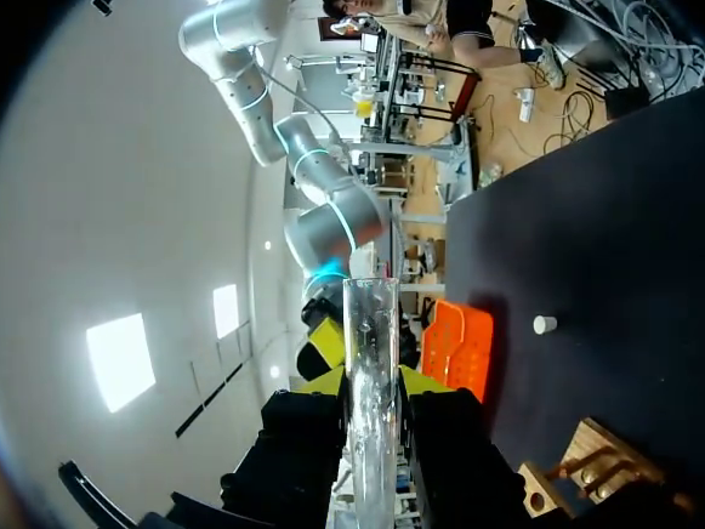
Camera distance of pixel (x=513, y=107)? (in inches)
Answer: 47.1in
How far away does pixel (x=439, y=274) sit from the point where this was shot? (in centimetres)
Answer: 225.8cm
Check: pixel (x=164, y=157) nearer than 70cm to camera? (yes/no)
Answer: no
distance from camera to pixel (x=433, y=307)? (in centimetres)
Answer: 296.4cm
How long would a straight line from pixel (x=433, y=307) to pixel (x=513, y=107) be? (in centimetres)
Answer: 235.7cm
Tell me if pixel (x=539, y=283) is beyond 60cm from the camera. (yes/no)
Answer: no
